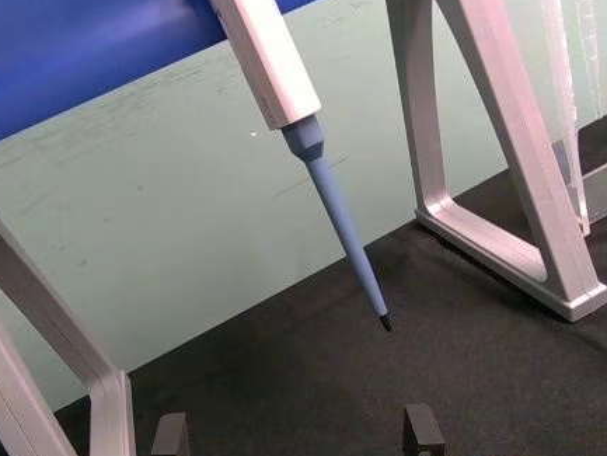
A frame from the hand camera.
Input: How far does the surface at <55, 435> lie from the point of view of this shot (metres)? Answer in a sentence.
Output: It's about 0.247 m away.
Input: Going by depth from the camera, is the surface at <471, 330> the nearer one relative to the surface at <562, 379>?
Output: no
Input: what depth is the surface at <360, 35> at
Give it in metres. Tell me briefly.
Output: Estimated at 0.705 m.
